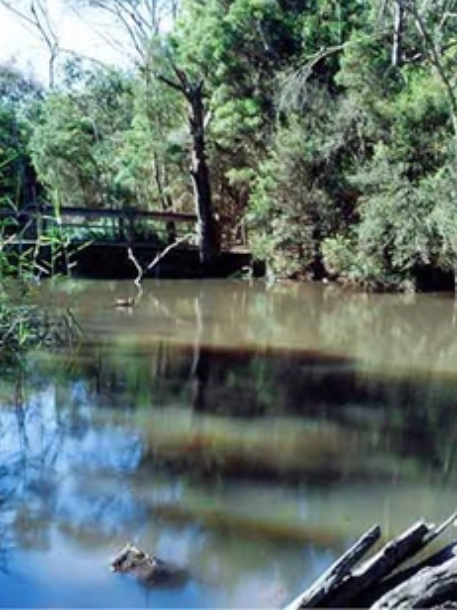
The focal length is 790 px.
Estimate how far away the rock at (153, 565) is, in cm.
326.4
